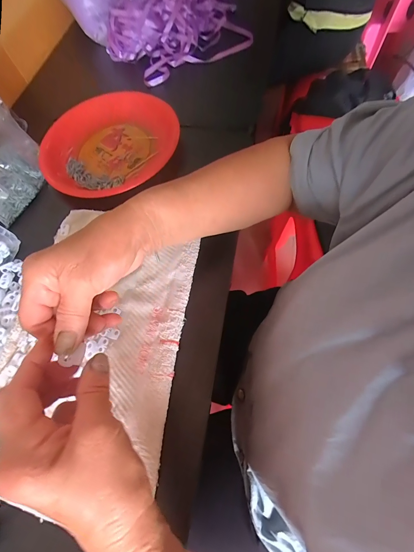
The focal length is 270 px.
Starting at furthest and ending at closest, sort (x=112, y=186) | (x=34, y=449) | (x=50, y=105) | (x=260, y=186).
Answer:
(x=50, y=105) > (x=112, y=186) > (x=260, y=186) > (x=34, y=449)

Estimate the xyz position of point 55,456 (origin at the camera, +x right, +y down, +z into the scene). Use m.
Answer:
(-0.087, 0.103, 0.154)

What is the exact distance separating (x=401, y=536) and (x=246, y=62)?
1007 mm

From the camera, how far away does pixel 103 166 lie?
0.443 m

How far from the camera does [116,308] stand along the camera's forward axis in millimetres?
332

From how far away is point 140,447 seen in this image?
0.879 ft

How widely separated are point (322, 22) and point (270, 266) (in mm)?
777

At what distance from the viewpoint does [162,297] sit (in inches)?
13.07

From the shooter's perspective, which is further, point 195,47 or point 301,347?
point 195,47

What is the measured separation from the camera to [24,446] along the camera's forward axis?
0.153 metres

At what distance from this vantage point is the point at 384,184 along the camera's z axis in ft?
0.709

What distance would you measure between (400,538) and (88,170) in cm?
53.0

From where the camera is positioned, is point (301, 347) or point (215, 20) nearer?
point (301, 347)

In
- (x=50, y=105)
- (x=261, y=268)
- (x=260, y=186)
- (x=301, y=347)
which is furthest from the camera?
(x=261, y=268)

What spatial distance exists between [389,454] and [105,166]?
0.488 metres

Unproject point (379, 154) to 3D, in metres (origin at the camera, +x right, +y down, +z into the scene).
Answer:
(0.140, -0.099, 0.220)

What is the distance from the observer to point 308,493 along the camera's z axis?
0.200m

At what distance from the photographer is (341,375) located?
8.05 inches

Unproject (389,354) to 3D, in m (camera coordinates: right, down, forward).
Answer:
(0.124, 0.054, 0.183)

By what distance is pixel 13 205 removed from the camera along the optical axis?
41.3cm

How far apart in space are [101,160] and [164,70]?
0.794ft

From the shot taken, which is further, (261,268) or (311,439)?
(261,268)

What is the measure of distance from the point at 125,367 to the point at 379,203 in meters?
0.299
